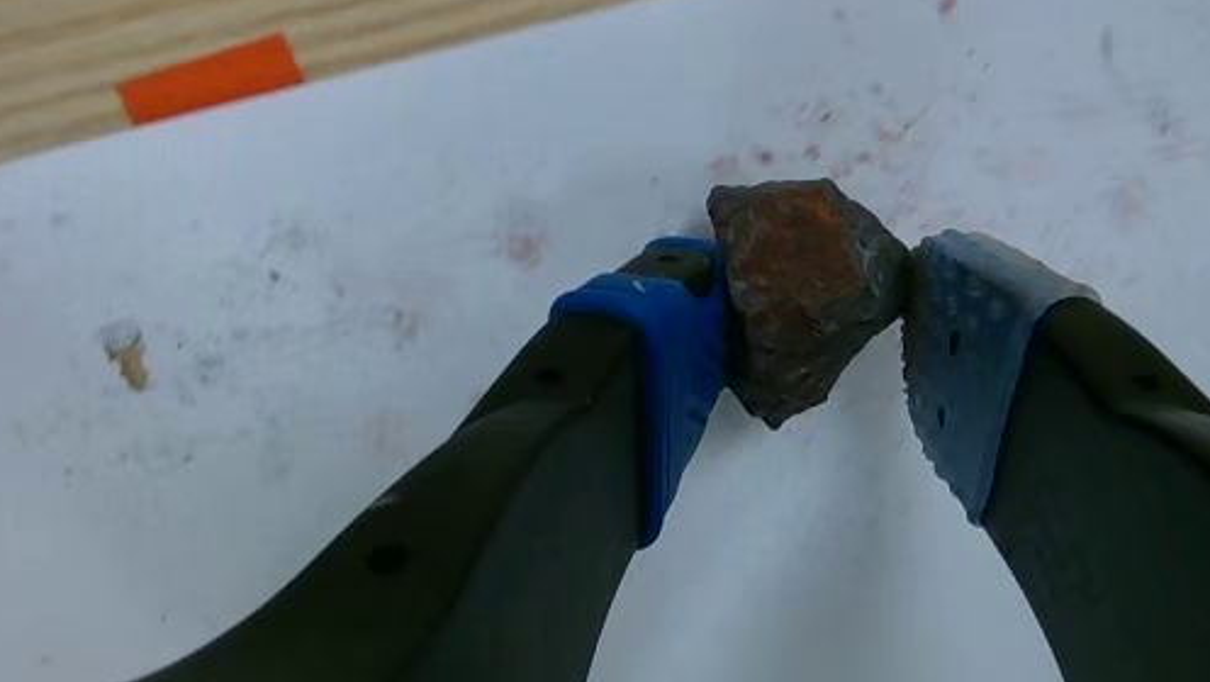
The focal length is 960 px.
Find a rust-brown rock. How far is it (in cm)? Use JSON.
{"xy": [787, 288], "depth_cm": 12.4}
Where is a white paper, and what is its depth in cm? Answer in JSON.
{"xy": [307, 308], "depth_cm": 11.7}
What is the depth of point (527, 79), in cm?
11.6
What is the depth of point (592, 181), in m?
0.119
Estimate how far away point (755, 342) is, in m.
0.127
